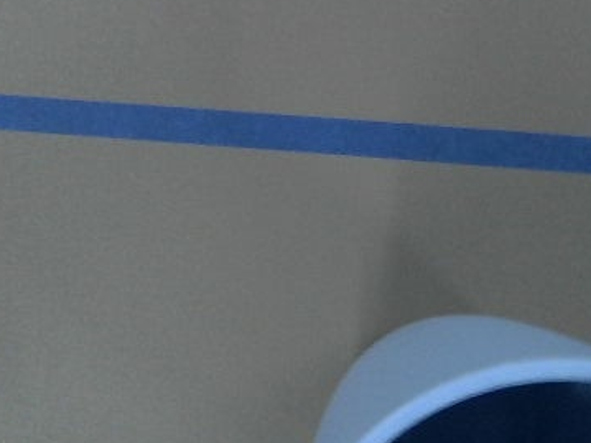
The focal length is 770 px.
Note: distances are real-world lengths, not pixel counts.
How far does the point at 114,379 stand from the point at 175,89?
0.273 feet

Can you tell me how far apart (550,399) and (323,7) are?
12.3 centimetres

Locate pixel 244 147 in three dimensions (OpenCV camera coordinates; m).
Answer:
(-0.014, -0.021, 0.212)

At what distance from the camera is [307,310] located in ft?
0.70

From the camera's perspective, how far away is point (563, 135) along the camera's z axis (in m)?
0.21

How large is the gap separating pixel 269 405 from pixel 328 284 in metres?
0.04

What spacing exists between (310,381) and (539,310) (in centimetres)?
6.5

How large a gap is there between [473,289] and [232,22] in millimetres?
99

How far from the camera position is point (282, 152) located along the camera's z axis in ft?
0.70

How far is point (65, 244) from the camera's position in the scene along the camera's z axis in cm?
21.5

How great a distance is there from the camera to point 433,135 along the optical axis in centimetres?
21.0

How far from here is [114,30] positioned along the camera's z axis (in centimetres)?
21.2

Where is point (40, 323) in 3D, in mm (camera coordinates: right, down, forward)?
(-72, 29, 216)

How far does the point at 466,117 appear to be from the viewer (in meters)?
0.21

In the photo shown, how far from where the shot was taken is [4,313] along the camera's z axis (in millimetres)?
216

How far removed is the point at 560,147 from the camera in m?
0.21

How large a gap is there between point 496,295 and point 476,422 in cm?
3.5

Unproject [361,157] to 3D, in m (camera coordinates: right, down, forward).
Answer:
(0.018, -0.018, 0.211)
